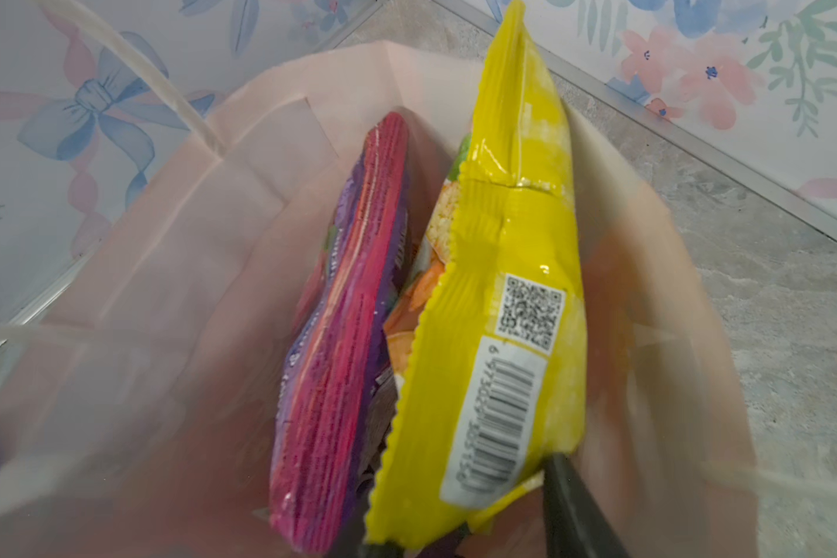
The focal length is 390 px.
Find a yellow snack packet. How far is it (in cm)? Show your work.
Pixel: (515, 180)
Edge pixels: (469, 520), (523, 26)
Size in the image = sqrt((523 - 469)^2 + (520 - 26)^2) = 497 px
Physical size: about 11.6 cm
Distance from the camera = focal length * physical size / size in the image = 390 * 11.6 / 497 = 9.1 cm
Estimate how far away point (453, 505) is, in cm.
7.4
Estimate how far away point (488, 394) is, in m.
0.077
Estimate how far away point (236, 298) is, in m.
0.165
